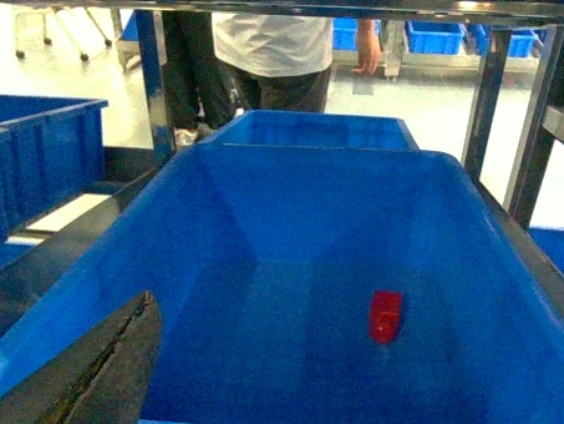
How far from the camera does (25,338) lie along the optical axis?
0.933 ft

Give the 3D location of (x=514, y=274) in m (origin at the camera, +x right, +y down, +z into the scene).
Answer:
(0.170, 0.047, 0.358)

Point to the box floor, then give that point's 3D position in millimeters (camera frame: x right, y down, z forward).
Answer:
(305, 338), at (26, 139, 548)

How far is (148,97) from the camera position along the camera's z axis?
1037mm

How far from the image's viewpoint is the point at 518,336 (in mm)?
336

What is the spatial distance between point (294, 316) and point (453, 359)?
0.18 meters

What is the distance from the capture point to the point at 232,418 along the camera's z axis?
17.75 inches

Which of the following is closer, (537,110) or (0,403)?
(0,403)

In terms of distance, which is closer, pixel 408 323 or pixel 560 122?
pixel 408 323

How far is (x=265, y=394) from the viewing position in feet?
1.57

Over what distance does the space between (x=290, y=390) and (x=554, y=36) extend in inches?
29.56

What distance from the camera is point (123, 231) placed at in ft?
1.36

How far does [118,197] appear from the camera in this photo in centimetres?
87.1

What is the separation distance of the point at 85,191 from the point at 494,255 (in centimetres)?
84.9

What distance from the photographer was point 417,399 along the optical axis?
468 millimetres

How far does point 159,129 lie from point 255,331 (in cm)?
64.2

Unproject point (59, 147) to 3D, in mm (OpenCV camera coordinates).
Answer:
(-396, -114, 916)

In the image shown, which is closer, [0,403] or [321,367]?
[0,403]
